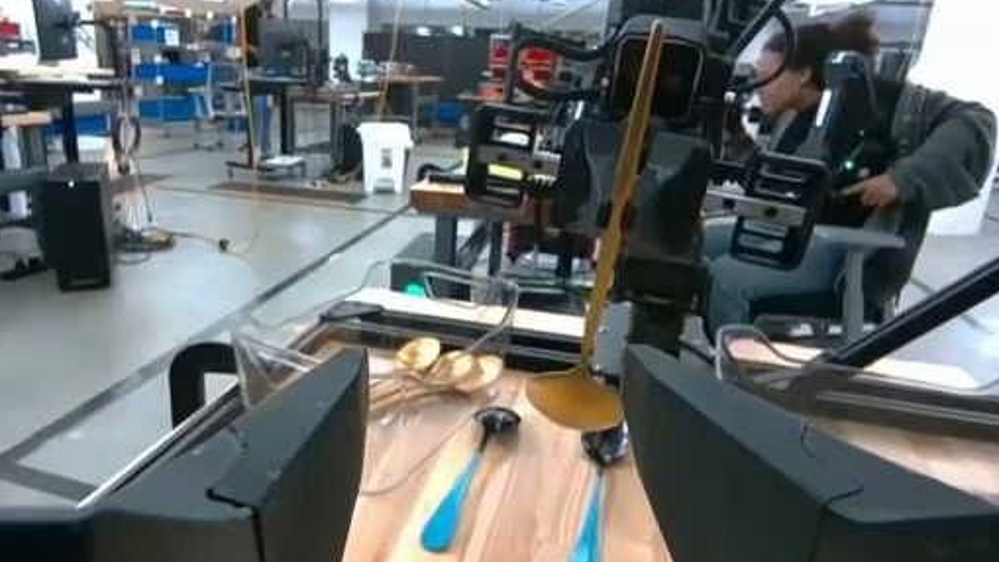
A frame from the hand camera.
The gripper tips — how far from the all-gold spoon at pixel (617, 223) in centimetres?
19.5 cm
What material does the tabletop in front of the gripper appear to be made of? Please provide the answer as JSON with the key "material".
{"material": "wood"}
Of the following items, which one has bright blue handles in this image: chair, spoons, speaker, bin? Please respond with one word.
Spoons
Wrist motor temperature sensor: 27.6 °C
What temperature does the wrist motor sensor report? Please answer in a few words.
27.6 °C
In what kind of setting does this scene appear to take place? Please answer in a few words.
A workshop or robotics laboratory
